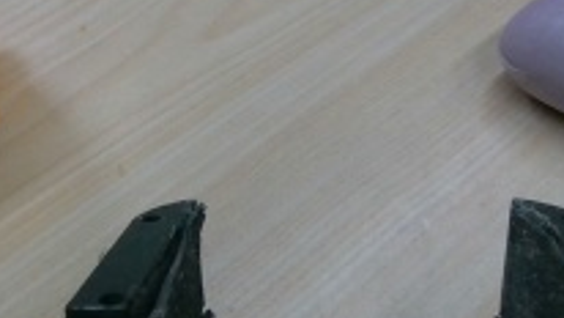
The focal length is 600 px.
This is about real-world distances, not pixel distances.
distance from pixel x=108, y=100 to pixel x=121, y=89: 0.006 m
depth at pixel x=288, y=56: 0.212 m
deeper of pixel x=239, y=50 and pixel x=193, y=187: pixel x=239, y=50
